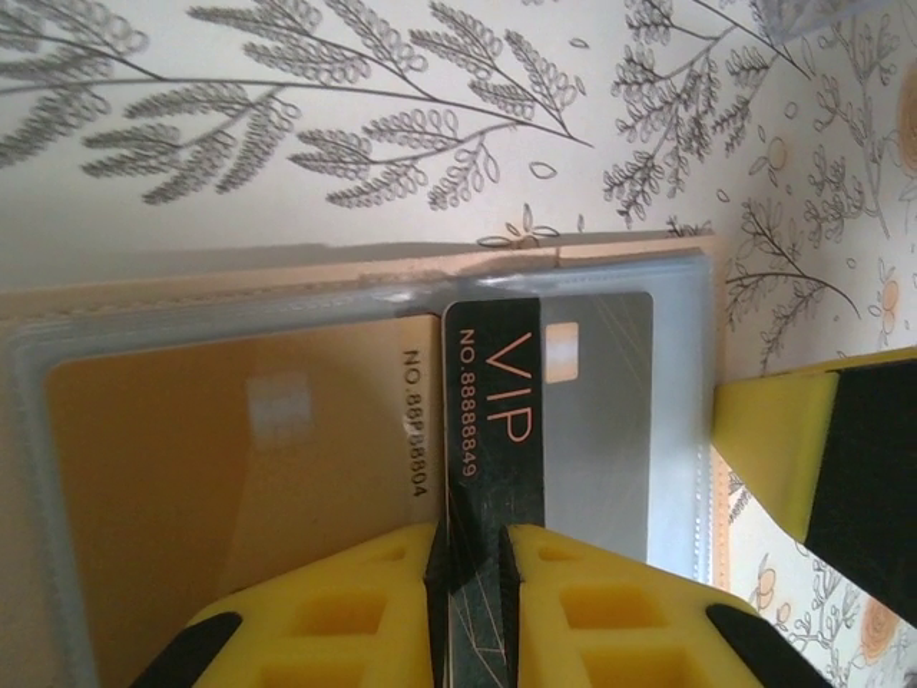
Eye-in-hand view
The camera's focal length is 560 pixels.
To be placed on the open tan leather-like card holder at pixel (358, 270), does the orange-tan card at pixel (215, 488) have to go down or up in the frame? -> up
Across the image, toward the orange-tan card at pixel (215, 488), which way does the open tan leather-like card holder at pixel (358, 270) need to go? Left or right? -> left
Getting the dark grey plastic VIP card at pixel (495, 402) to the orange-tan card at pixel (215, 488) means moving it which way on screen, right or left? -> left
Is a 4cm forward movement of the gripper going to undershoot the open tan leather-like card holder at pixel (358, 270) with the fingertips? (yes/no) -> no
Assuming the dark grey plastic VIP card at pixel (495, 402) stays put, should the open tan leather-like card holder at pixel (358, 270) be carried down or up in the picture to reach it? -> down
